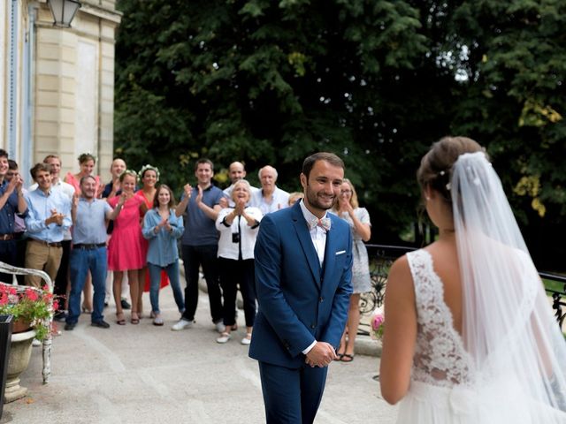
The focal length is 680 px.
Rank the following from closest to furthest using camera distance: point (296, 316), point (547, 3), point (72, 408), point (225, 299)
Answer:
point (296, 316) < point (72, 408) < point (225, 299) < point (547, 3)

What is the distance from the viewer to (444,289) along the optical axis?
2.43 meters

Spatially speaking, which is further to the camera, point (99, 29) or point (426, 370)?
point (99, 29)

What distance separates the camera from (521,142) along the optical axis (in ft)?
58.4

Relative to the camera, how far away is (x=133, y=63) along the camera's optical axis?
20016 millimetres

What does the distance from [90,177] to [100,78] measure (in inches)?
279

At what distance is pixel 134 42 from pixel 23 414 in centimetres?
1616

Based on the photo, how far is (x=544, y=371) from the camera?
2.60 meters

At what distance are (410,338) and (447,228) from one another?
0.43 meters

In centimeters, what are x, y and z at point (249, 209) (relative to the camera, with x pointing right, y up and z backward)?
(-41, 3, -830)

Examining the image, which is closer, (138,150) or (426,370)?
(426,370)

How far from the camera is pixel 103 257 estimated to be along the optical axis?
8.70 m

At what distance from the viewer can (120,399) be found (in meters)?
5.97

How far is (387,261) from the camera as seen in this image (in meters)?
11.4

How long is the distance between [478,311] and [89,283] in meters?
8.07

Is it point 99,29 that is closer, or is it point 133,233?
point 133,233

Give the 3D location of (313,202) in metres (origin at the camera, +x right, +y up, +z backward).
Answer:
(0.17, 0.05, -3.85)

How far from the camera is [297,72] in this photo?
18.0 m

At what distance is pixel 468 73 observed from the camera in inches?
785

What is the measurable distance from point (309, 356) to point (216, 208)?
17.1 ft

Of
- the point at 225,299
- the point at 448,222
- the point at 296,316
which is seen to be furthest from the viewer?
the point at 225,299

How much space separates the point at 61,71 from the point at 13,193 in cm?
687

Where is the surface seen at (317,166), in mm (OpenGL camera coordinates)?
(192, 257, -3818)
